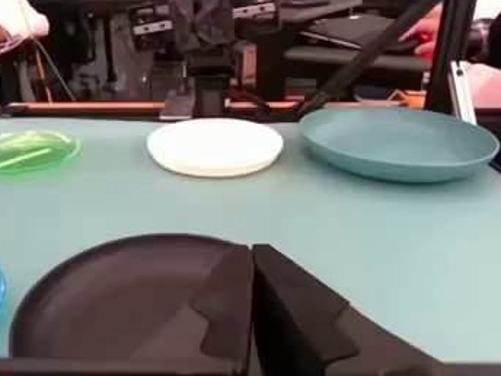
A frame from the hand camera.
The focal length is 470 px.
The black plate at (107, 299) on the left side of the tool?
yes
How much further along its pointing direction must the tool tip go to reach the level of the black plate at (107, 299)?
around 22.0cm
